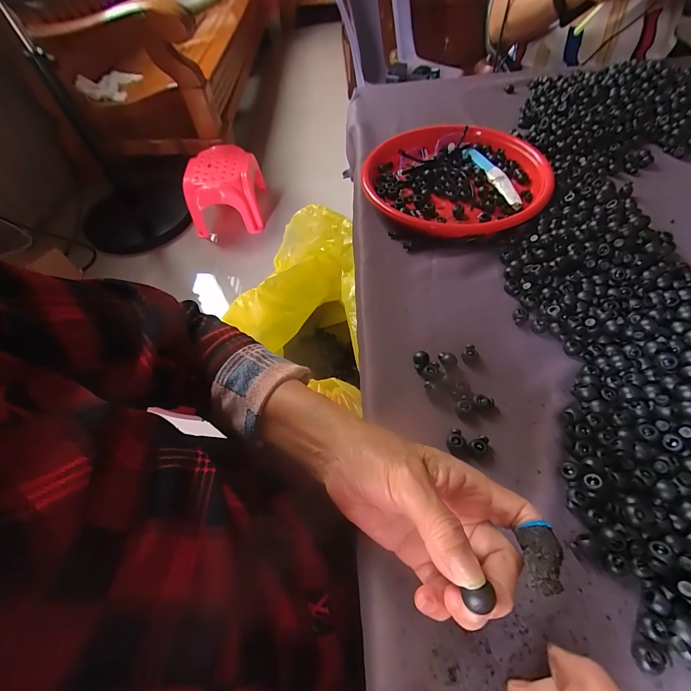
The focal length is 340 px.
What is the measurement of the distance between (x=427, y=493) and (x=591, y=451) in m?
0.19

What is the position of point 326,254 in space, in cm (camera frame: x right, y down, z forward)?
(-3.4, -16.2, 60.5)

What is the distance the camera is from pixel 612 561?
9.55 inches

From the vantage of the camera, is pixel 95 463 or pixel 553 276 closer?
pixel 95 463

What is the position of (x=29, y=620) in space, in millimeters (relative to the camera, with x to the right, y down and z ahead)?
(-121, 105, 130)

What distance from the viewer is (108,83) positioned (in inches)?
46.85

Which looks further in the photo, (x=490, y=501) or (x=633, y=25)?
(x=633, y=25)

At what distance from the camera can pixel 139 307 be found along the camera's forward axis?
0.27m

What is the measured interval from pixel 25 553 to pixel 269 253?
1320mm

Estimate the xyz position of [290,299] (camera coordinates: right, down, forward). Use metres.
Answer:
(-0.091, -0.076, 0.569)

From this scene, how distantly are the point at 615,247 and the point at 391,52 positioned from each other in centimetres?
221.7

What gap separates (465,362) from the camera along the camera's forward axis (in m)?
0.34

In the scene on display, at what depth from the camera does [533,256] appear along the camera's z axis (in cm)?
40.4

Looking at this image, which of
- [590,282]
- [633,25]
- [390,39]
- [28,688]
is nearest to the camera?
[28,688]

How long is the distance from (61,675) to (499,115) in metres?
0.97

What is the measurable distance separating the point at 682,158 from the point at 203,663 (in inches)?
32.21

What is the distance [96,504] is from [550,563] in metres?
0.23

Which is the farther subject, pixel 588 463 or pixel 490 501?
pixel 588 463

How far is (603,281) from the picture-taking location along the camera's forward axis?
366mm

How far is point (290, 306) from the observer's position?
57.7 centimetres

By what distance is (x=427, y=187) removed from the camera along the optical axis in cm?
49.5

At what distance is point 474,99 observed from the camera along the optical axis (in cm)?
74.9

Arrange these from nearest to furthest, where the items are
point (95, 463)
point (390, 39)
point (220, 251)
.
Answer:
1. point (95, 463)
2. point (220, 251)
3. point (390, 39)
